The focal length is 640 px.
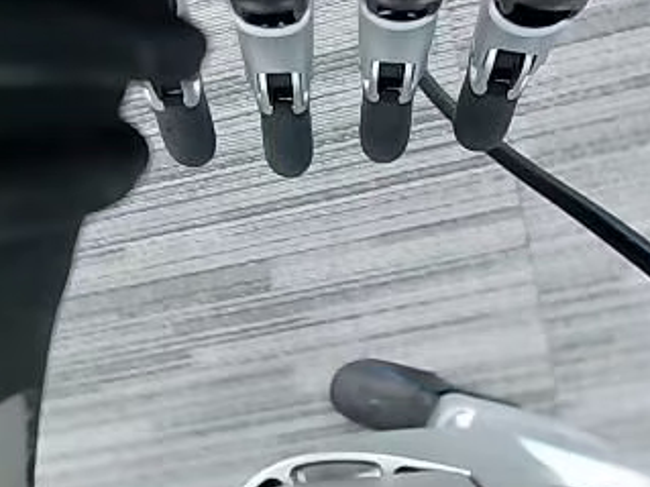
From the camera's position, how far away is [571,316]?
0.564 meters

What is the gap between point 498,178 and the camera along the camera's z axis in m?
0.573

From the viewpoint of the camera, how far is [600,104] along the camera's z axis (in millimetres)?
566

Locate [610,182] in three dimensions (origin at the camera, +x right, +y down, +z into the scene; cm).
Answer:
(23.2, -4.8, 56.0)

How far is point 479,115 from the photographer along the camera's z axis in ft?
0.575

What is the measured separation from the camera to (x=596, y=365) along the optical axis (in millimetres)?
559

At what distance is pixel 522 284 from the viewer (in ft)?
1.860

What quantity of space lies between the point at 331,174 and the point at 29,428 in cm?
50.6

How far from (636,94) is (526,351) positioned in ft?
0.750

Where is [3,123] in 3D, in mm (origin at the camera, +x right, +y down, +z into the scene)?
(-28, -10, 54)

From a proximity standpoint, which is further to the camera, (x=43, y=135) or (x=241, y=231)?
(x=241, y=231)

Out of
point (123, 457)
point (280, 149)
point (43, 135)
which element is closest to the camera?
point (43, 135)

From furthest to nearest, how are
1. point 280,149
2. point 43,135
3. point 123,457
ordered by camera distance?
point 123,457, point 280,149, point 43,135

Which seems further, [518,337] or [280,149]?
[518,337]

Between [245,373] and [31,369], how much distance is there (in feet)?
1.641

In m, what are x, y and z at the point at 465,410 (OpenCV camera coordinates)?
(0.110, 0.133, 0.511)

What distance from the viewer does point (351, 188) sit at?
0.575 m

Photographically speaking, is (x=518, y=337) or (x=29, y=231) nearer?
(x=29, y=231)

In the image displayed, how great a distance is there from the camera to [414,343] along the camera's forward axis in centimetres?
56.2

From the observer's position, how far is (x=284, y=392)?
1.825ft

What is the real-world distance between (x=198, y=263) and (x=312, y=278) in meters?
0.104

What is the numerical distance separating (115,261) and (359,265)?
22.3cm

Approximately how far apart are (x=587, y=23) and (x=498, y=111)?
45.6cm
